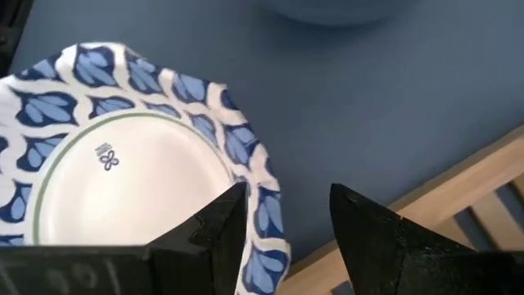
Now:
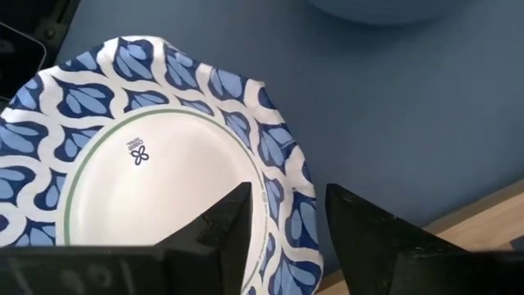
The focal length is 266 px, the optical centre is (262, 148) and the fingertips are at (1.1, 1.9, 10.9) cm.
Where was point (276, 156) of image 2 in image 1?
[241, 155]
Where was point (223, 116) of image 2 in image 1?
[190, 118]
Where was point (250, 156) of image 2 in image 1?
[219, 155]
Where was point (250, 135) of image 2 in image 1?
[217, 135]
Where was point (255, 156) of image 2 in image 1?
[223, 156]
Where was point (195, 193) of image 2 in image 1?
[168, 194]
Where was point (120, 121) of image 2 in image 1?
[86, 128]
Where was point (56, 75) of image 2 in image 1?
[13, 85]
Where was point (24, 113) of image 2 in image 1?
out of view
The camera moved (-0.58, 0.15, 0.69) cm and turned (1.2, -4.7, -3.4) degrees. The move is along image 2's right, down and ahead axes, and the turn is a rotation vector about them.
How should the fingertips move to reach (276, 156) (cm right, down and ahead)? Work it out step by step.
Same point in image 1: (241, 155)
Lens distortion: small
Without the rotation = (241, 155) rotated by (-1.2, 4.7, 3.4) degrees = (262, 160)
Shift in x = 262 - 276 = -14 px
Pixels from centre = 262 - 262 = 0 px
Depth = (focal length * move right - pixels from centre * move ahead) / shift = (266 * (-0.58) - 0 * 0.69) / (-14) = (-154.28 - 0) / (-14) = -154.28 / (-14) = 11.0 cm
Right of the camera = (x - centre x) * depth / focal length = (276 - 262) * 11.0 / 266 = 0.6 cm
Down from the camera = (y - centre y) * depth / focal length = (156 - 148) * 11.0 / 266 = 0.3 cm
From the fingertips = (right, down, depth) - fingertips = (0.6, 0.3, 11.0) - (1.1, 1.9, 10.9) = (-0.5, -1.6, 0.1) cm
Between the fingers? maybe
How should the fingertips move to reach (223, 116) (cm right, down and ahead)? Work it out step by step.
Same point in image 1: (190, 118)
Lens distortion: small
Without the rotation = (190, 118) rotated by (-1.2, 4.7, 3.4) degrees = (215, 121)
Shift in x = 215 - 223 = -8 px, too small to triangulate
Depth by eye ~ 13.3 cm
Right of the camera = (x - centre x) * depth / focal length = (223 - 262) * 13.3 / 266 = -2.0 cm
Down from the camera = (y - centre y) * depth / focal length = (116 - 148) * 13.3 / 266 = -1.6 cm
From the fingertips = (right, down, depth) - fingertips = (-2.0, -1.6, 13.3) - (1.1, 1.9, 10.9) = (-3.1, -3.5, 2.4) cm
Between the fingers? no
